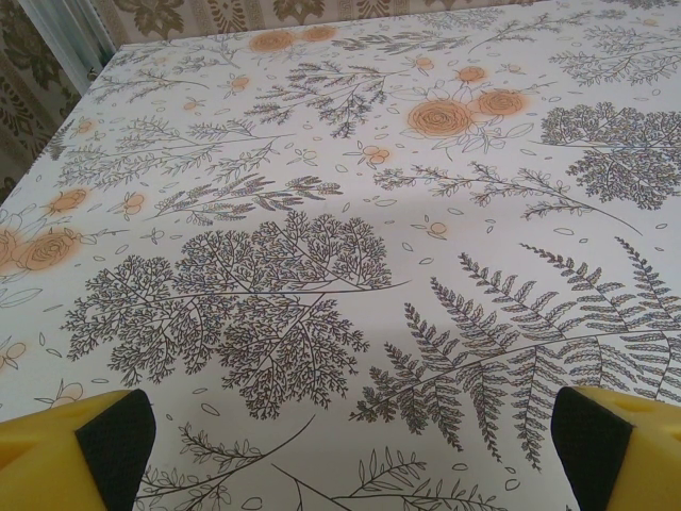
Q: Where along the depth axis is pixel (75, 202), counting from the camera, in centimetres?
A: It's roughly 25.1 centimetres from the lens.
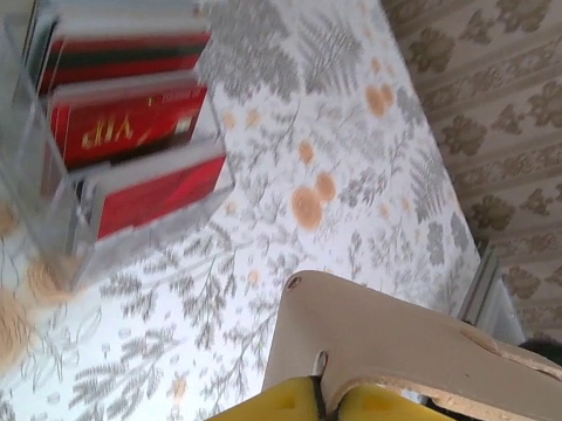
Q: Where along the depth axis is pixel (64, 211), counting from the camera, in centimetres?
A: It's roughly 22.6 centimetres from the lens.
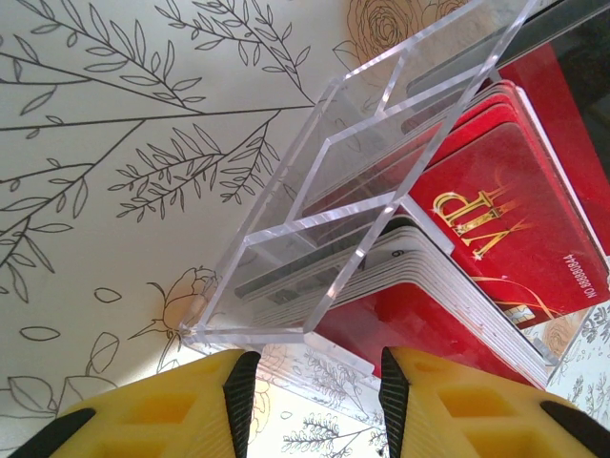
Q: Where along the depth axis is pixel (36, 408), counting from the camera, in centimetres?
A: It's roughly 8.6 centimetres from the lens.
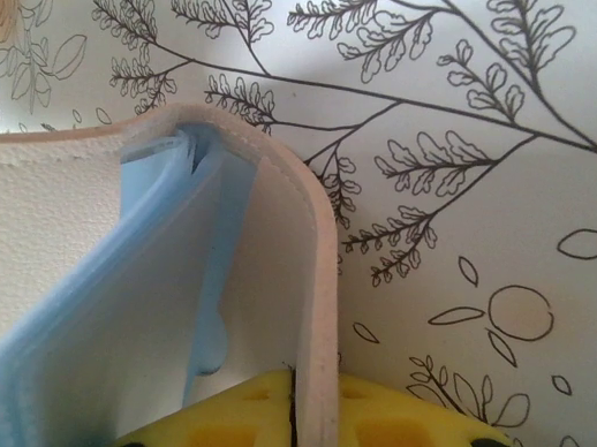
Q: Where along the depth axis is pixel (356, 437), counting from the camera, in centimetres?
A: It's roughly 6.6 centimetres from the lens.
